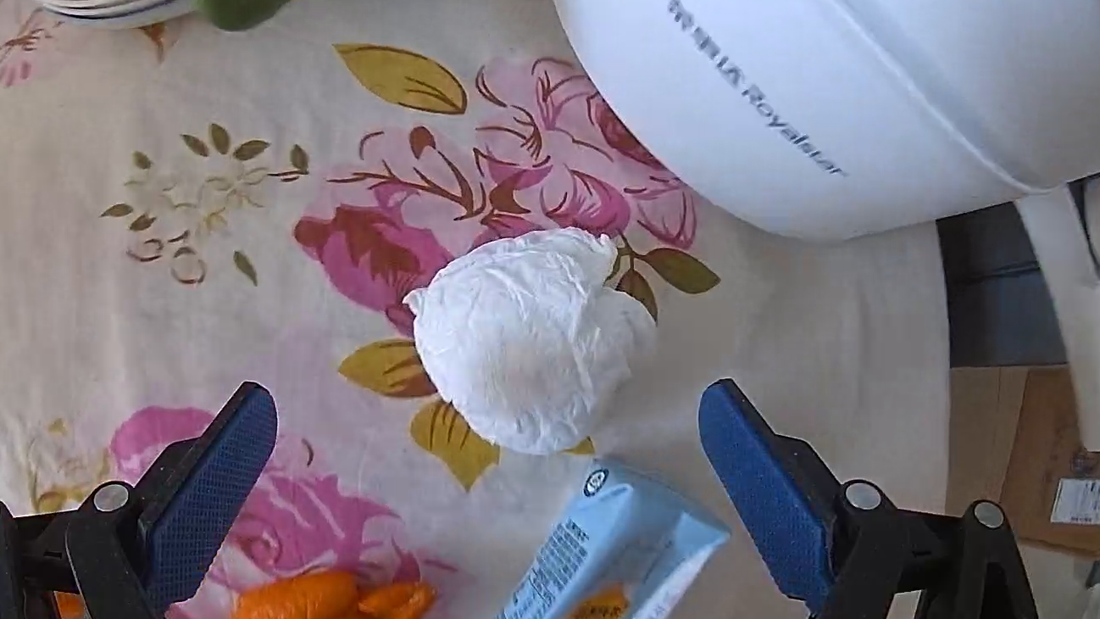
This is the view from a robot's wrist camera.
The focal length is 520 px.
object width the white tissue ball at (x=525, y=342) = 6.2 cm
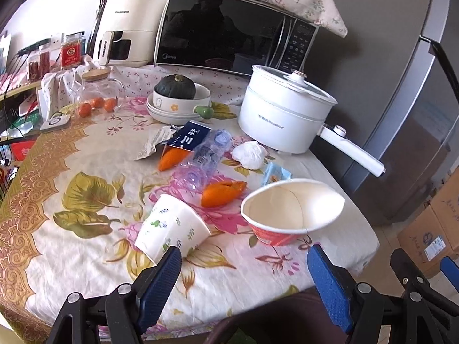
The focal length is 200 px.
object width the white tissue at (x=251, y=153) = 6.2 cm
